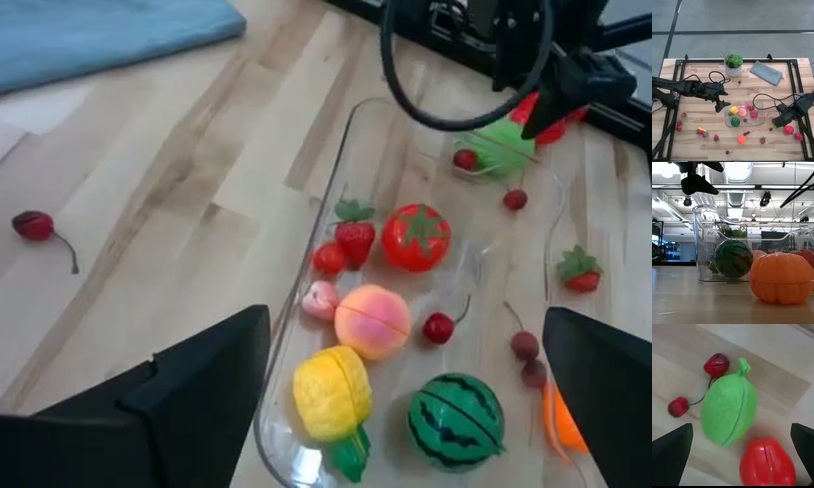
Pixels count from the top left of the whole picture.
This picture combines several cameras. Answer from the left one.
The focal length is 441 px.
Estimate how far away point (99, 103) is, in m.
0.364
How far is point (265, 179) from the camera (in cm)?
37.8
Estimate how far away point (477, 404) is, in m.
0.273
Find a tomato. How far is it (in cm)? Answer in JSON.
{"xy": [416, 237], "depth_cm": 33.7}
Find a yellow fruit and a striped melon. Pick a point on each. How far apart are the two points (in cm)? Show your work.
Yellow fruit: at (333, 389), depth: about 26.3 cm
Striped melon: at (454, 420), depth: about 26.6 cm
Gap across the image: about 7.6 cm
Depth gap = 26.6 - 26.3 = 0.3 cm
Total distance = sqrt(gap across the image^2 + depth gap^2) = sqrt(7.6^2 + 0.3^2) = 7.6 cm
